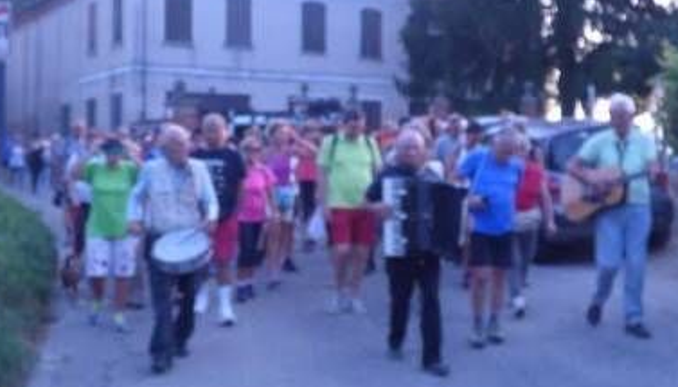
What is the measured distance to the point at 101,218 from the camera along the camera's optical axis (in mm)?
11938

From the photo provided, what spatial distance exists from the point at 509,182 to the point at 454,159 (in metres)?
4.35

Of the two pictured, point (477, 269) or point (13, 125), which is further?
point (13, 125)

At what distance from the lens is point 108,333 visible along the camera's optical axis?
11583 millimetres

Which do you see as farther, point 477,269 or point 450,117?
point 450,117

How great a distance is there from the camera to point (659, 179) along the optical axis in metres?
15.8

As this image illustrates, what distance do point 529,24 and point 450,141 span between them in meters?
25.4

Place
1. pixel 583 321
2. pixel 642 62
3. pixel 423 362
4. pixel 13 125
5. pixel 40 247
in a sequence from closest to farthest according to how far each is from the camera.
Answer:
1. pixel 423 362
2. pixel 583 321
3. pixel 40 247
4. pixel 642 62
5. pixel 13 125

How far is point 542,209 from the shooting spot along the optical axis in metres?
12.1

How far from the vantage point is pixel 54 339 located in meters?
11.5

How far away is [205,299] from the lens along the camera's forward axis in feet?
40.7

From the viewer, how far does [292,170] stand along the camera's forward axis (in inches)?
612

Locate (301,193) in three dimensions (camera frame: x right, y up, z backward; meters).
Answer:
(-0.49, 0.00, -17.37)

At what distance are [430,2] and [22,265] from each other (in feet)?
104

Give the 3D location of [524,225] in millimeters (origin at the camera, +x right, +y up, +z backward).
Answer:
(1653, -288, -12096)

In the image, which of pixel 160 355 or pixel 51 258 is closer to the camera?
pixel 160 355

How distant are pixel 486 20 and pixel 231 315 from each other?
2934cm

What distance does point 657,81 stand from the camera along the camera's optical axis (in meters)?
19.6

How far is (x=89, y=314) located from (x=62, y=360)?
2417mm

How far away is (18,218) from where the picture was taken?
52.7 feet

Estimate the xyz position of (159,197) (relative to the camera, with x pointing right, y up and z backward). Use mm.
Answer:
(-1311, -26, -9836)

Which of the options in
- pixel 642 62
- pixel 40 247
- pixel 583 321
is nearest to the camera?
pixel 583 321

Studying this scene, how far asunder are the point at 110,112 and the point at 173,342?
3575 centimetres
